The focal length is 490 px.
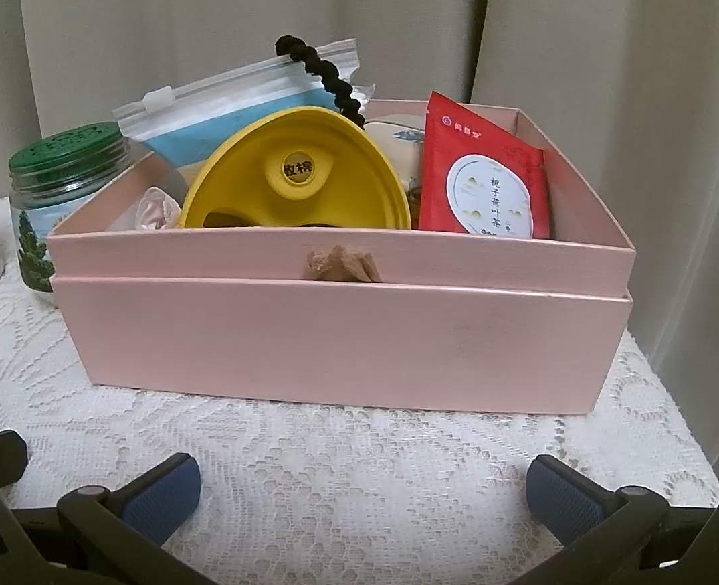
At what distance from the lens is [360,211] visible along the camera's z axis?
0.672 ft

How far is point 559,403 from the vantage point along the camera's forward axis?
17.4 centimetres

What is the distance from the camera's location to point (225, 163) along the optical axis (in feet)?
0.583

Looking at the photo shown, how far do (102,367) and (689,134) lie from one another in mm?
470

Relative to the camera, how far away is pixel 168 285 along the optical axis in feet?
0.515

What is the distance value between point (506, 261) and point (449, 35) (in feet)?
1.046

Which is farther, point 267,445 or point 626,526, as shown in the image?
point 267,445

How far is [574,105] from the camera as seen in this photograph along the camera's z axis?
391mm

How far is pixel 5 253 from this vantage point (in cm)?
29.3

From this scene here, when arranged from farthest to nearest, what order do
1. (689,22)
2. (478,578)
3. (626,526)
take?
(689,22) > (478,578) > (626,526)

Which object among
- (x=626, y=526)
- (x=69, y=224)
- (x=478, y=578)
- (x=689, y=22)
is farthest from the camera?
(x=689, y=22)

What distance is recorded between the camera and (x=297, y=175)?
19.4 centimetres

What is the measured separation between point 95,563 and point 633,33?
0.478m

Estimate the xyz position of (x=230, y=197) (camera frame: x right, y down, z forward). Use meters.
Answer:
(-0.050, -0.038, 0.186)

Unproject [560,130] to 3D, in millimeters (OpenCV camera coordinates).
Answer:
(180, -150, 406)

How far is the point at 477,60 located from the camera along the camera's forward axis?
0.396m

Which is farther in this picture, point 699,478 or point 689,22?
point 689,22

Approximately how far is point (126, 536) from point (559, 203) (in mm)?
226

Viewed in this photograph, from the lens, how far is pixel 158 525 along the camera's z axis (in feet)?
0.325

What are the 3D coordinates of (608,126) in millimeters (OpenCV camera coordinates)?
(225, -156, 394)

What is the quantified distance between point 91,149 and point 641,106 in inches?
16.70

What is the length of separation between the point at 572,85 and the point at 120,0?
39.6 cm
